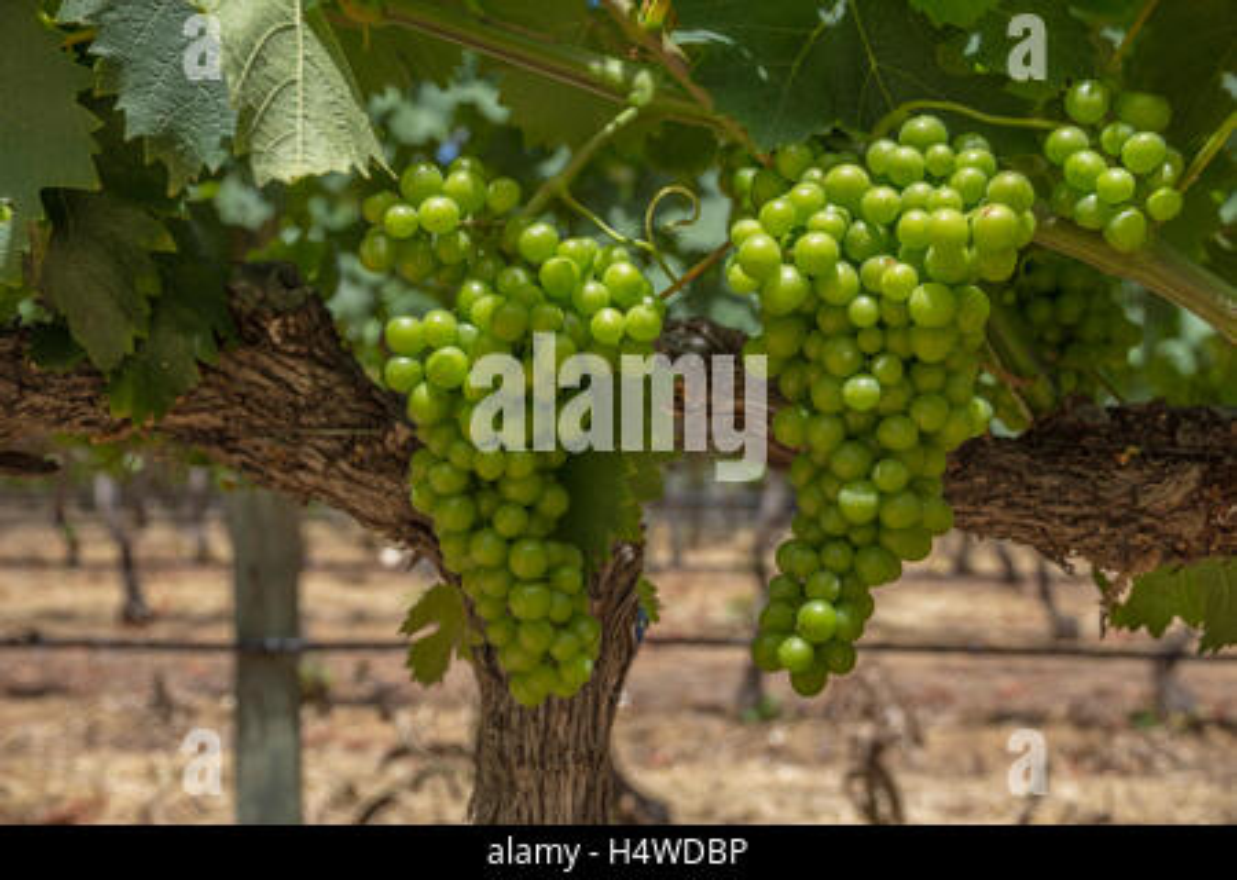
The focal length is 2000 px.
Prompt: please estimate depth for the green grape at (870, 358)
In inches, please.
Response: 35.9 in

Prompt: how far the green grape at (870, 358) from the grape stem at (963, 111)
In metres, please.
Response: 0.125 m

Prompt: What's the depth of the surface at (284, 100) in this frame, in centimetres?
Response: 88.1 cm

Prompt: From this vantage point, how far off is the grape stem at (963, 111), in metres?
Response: 0.928 m

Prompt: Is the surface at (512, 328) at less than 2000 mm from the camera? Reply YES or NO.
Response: YES

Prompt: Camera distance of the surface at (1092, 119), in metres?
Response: 0.912 m

